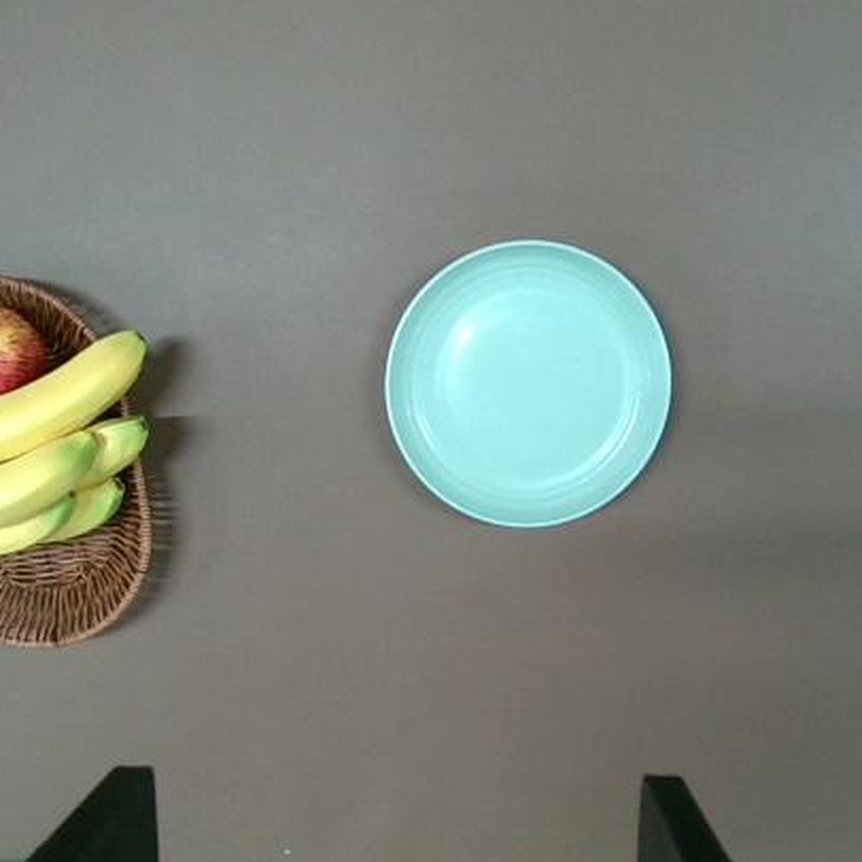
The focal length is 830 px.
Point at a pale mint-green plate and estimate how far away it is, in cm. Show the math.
Location: (531, 357)
Edge pixels: (528, 240), (528, 525)
Apparent size = 525 - 240 = 285 px
True size: about 19.9 cm
Depth = focal length * true size / apparent size = 830 * 19.9 / 285 = 58.0 cm
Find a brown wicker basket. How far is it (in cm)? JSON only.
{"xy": [49, 595], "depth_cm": 64.9}
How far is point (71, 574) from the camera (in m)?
0.647
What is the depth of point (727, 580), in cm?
62.1
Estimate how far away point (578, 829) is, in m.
0.679
